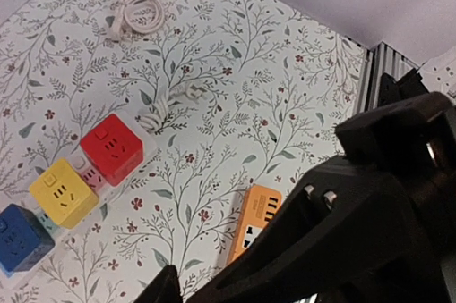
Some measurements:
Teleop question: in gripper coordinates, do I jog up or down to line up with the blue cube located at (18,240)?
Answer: down
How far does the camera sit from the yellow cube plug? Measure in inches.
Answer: about 11.5 in
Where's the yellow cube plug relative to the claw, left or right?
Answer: left
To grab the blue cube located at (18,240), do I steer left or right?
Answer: left
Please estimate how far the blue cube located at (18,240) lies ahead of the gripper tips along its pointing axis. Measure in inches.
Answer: about 4.4 in
